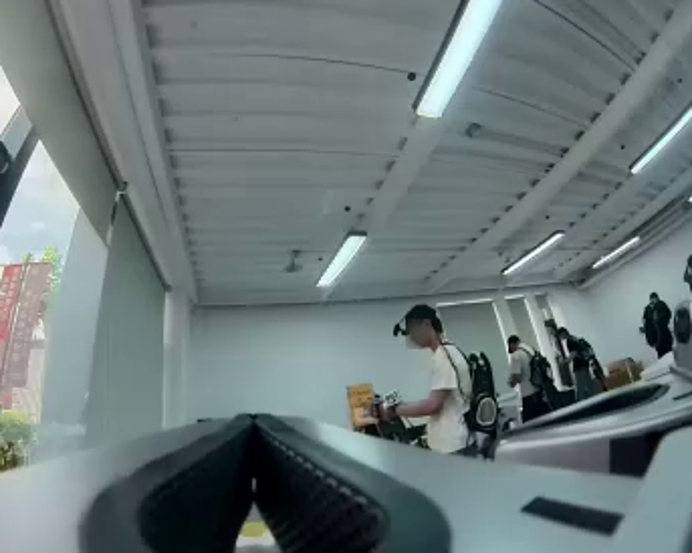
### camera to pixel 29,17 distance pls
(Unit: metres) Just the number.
0.472

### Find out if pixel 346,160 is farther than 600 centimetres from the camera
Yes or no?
No.

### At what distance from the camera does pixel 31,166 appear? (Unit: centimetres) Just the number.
68.5

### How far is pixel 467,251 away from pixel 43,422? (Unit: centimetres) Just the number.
482.3

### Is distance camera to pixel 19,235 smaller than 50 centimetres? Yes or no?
No.

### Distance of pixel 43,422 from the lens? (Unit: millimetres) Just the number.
726

